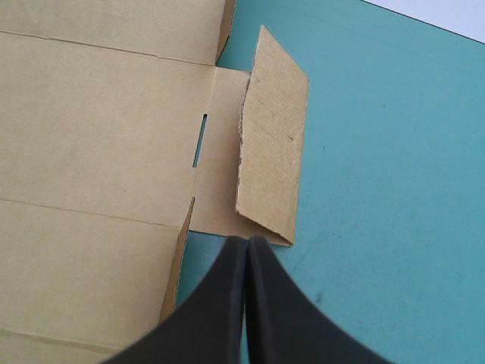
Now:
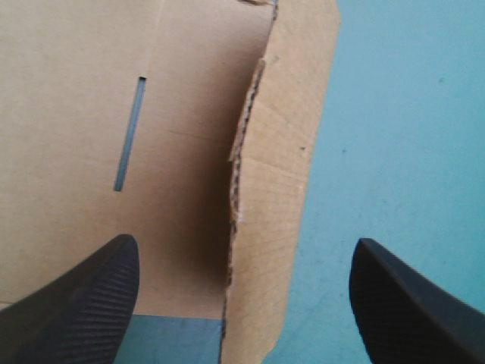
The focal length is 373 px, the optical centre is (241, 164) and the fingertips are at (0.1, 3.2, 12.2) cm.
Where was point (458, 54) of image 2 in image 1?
[393, 90]
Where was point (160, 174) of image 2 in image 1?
[215, 159]
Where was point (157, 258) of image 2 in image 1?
[215, 202]
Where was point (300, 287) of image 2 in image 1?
[304, 226]
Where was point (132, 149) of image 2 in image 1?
[201, 148]
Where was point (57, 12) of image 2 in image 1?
[166, 90]
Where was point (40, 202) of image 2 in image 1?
[158, 172]
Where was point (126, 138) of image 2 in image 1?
[198, 143]
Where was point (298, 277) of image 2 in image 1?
[302, 221]
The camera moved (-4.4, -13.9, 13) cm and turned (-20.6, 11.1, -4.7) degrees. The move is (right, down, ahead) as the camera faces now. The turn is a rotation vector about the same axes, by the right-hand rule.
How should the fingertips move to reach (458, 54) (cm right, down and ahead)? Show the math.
Match in image 1: (393, 90)
Lens distortion: small
With the camera's turn undone = (393, 90) rotated by (20.6, -11.1, 4.7) degrees = (340, -45)
Shift in x = 340 - 458 = -118 px
Pixels from centre = 340 - 241 = 99 px
Depth = (focal length * move right - pixels from centre * move ahead) / shift = (373 * (-4.4) - 99 * 13) / (-118) = (-1641.2 - 1287) / (-118) = -2928.2 / (-118) = 24.8 cm
Right of the camera ~ 14.2 cm
Down from the camera ~ -7.2 cm
Offset = (right, down, depth) - fingertips = (14.2, -7.2, 24.8) - (0.1, 3.2, 12.2) = (14.1, -10.4, 12.6) cm
Is that point where the fingertips would close? no
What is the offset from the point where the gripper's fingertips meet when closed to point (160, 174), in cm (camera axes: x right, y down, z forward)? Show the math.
Match in image 1: (215, 159)
Lens distortion: small
With the camera's turn undone = (215, 159) rotated by (20.6, -11.1, 4.7) degrees = (141, 9)
Shift in y = 9 - 174 = -165 px
Pixels from centre = 9 - 164 = -155 px
Depth = (focal length * move down - pixels from centre * move ahead) / shift = (373 * (-13.9) - (-155) * 13) / (-165) = (-5184.7 - (-2015)) / (-165) = -3169.7 / (-165) = 19.2 cm
Right of the camera = (x - centre x) * depth / focal length = (160 - 241) * 19.2 / 373 = -4.2 cm
Down from the camera = (y - centre y) * depth / focal length = (174 - 164) * 19.2 / 373 = 0.5 cm
Offset = (right, down, depth) - fingertips = (-4.2, 0.5, 19.2) - (0.1, 3.2, 12.2) = (-4.3, -2.7, 7.0) cm
Is that point where the fingertips would close? no
